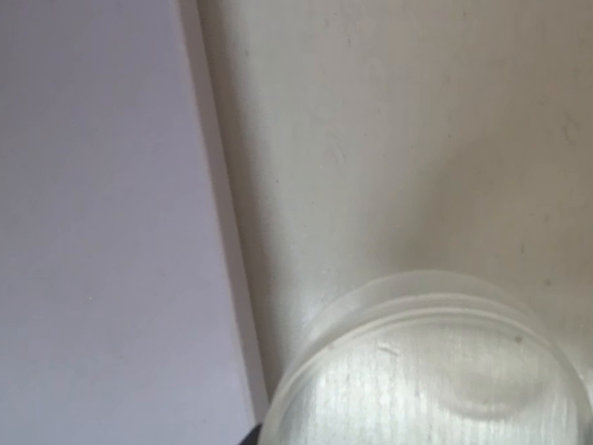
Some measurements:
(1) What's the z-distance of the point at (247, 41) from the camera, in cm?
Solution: 12.3
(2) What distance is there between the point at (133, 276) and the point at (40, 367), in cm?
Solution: 5.1
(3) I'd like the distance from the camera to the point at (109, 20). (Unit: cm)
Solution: 13.6
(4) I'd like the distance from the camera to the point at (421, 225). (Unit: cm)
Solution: 11.3
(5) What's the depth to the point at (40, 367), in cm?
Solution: 17.5
